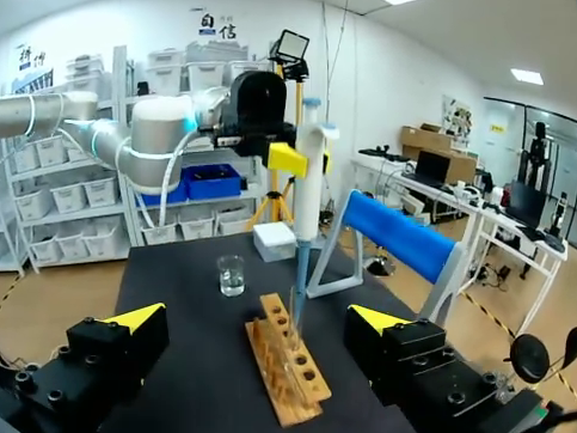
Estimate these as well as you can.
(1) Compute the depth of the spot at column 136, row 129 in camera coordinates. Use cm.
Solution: 33.6 centimetres
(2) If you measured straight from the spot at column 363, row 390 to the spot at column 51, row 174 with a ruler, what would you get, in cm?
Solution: 272.7 centimetres
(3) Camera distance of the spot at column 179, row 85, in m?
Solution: 1.639 metres
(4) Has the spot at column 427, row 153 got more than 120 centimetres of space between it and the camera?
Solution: Yes
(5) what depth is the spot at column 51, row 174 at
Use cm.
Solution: 155.7 centimetres
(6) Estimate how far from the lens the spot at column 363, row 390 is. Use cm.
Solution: 35.3 centimetres
